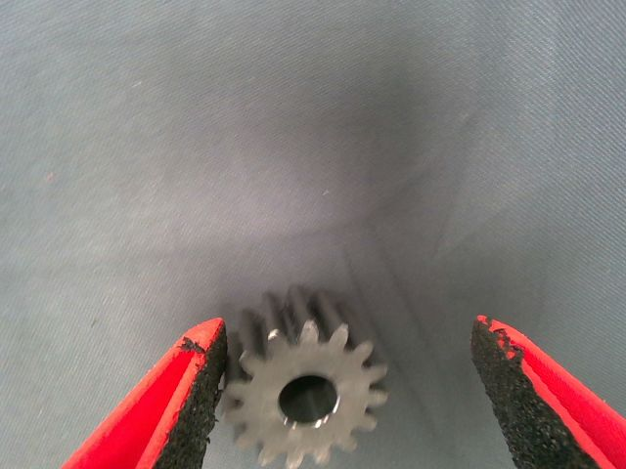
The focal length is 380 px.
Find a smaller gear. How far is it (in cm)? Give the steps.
Location: (307, 396)
Endpoints: (226, 418), (371, 344)
Size in pixels = sqrt((371 - 226)^2 + (418 - 344)^2) = 163 px
Real size: about 3.6 cm
Depth = focal length * real size / size in pixels = 380 * 3.6 / 163 = 8.4 cm
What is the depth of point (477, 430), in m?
0.148
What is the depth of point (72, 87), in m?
0.088
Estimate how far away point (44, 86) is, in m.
0.087
